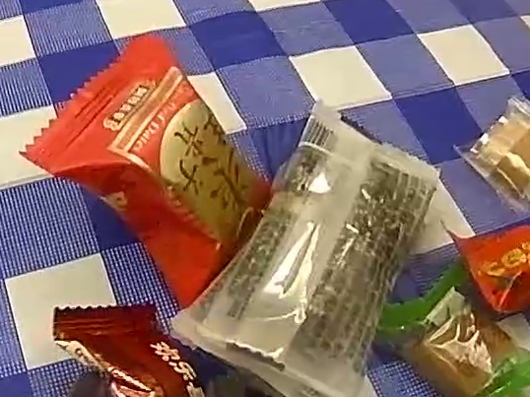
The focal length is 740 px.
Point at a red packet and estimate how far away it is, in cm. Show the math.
Location: (136, 133)
Edge pixels: (80, 87), (241, 241)
Apparent span = √((241 - 80)² + (241 - 87)²) = 223 px
Physical span ≈ 5.8 cm
Depth = focal length × physical span / apparent span = 740 × 5.8 / 223 = 19.2 cm
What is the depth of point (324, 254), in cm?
18.2
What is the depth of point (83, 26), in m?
0.262
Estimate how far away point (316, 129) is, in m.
0.208
